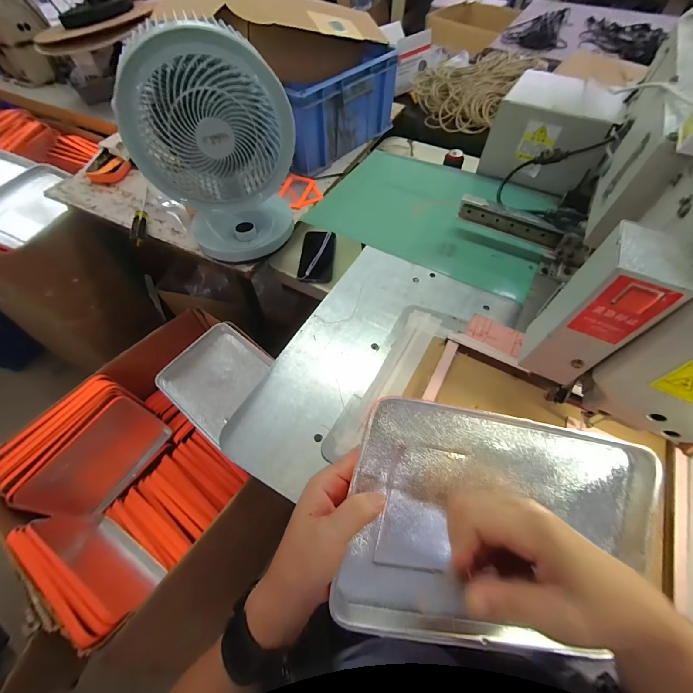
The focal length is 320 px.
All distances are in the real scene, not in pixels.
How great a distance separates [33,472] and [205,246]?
1.768ft

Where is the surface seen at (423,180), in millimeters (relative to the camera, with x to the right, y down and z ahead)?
(161, -345, 654)

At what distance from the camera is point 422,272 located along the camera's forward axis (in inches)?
20.25

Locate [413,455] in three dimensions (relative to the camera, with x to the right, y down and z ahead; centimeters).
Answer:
(5.6, 9.2, 26.4)

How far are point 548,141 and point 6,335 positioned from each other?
1808 millimetres

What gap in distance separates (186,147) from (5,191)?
64.6 centimetres

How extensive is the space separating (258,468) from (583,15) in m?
2.025

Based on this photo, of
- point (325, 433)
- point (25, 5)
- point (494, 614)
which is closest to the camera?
point (494, 614)

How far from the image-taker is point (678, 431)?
24.9 cm

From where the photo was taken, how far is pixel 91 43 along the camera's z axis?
90.4 centimetres

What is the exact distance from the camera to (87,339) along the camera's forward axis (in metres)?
0.925

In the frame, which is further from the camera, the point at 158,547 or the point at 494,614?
the point at 158,547

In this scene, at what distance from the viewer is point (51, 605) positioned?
48.4 centimetres

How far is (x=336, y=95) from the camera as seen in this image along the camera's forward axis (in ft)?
2.163

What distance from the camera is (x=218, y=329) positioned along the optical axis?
2.183 ft

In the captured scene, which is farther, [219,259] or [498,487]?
[219,259]

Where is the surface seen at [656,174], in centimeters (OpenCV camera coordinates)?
(26.4, -14.6, 26.8)

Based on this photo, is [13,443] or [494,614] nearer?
[494,614]

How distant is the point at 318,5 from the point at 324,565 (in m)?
0.906

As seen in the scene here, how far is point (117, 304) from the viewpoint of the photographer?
913 mm

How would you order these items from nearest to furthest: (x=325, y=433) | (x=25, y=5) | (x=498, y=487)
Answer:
1. (x=498, y=487)
2. (x=325, y=433)
3. (x=25, y=5)

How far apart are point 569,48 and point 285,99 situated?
1.320 metres

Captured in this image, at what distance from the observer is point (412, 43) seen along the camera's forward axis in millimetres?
941
